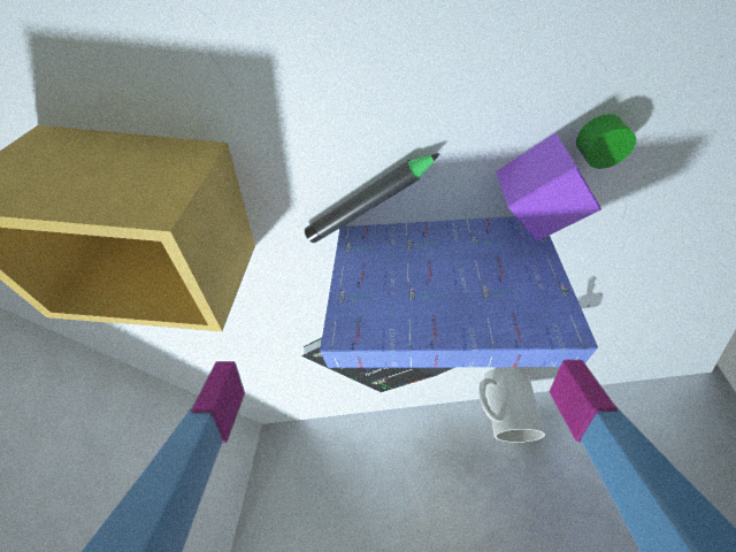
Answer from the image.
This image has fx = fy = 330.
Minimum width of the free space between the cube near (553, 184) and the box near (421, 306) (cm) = 1.1
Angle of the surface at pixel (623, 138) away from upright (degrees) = 90
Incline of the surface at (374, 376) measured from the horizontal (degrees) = 0
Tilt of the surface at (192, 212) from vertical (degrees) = 0
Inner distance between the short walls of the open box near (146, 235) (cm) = 12.9
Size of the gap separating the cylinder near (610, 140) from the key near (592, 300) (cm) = 15.6
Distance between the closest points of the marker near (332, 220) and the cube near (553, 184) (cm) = 5.1
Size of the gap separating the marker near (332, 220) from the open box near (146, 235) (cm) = 5.6
